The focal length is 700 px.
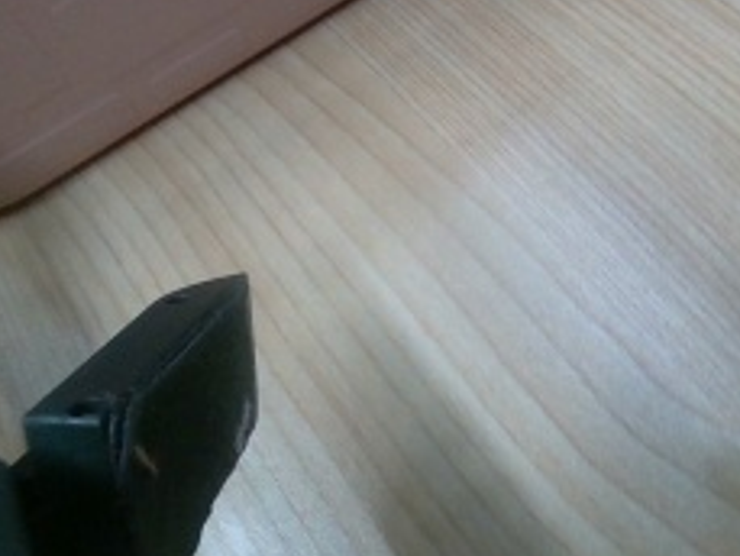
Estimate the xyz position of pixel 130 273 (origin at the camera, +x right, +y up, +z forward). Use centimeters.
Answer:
(-5.2, 0.1, 16.2)

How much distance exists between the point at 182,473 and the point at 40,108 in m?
0.117

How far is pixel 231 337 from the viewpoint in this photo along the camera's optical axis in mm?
86

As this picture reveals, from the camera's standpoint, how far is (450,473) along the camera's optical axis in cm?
12.3

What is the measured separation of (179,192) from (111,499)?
4.58 inches

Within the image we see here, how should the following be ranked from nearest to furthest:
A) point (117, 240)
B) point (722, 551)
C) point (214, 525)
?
point (722, 551), point (214, 525), point (117, 240)

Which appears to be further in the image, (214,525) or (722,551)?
(214,525)

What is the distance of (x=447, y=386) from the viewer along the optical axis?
131 millimetres

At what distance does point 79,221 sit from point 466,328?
98 millimetres

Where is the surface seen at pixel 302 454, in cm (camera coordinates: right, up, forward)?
(-1.2, -3.3, 13.1)

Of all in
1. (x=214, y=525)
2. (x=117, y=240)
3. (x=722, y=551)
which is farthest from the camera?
(x=117, y=240)

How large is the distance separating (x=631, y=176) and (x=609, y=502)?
68 millimetres

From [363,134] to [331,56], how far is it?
0.094 ft

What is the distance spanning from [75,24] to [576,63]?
0.360ft

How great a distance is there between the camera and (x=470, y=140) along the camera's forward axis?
15.8 cm

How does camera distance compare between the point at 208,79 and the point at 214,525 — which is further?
the point at 208,79

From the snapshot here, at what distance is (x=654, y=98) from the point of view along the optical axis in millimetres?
152

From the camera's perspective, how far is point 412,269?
0.145 metres

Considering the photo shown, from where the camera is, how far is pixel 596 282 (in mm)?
133

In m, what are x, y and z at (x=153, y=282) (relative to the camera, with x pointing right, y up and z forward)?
(-0.047, -0.001, 0.160)

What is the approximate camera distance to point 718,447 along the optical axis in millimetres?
113

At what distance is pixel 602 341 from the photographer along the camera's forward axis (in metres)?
0.127
